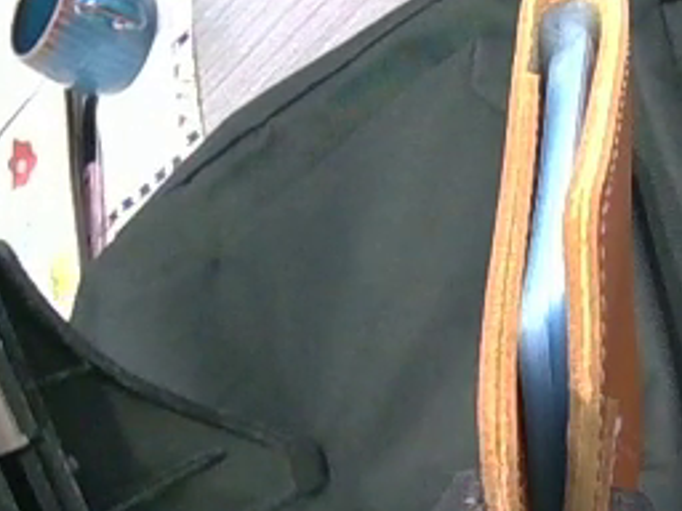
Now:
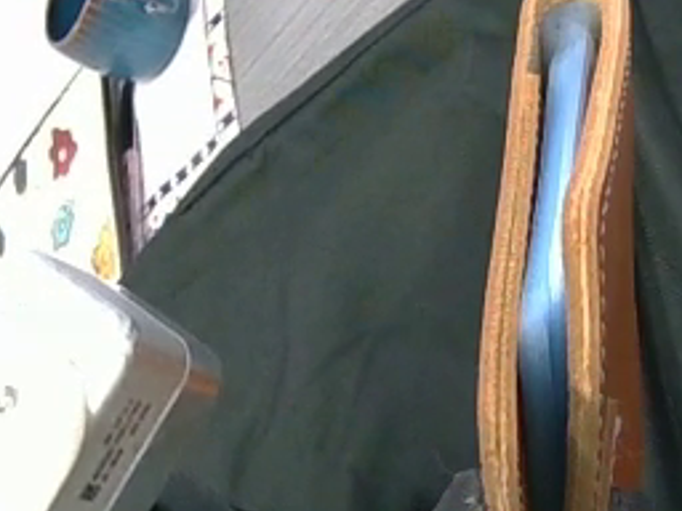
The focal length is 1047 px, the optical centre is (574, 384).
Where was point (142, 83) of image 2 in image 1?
[106, 97]
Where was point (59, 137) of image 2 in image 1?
[19, 148]
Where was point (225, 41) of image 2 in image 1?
[191, 60]
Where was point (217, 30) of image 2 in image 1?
[183, 49]
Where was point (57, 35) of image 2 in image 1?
[22, 48]
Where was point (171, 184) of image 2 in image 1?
[133, 199]
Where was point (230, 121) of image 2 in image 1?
[195, 137]
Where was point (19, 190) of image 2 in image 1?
out of view
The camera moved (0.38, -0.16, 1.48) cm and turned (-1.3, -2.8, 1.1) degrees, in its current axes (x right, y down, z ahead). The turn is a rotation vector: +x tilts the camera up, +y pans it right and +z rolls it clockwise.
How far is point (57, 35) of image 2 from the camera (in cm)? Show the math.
In image 1: (22, 48)
Lens distortion: too large to triangulate
Depth by eye ≈ 65.4 cm
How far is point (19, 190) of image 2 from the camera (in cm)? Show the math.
In image 1: out of view, so can't triangulate
Depth by eye ≈ 77.6 cm
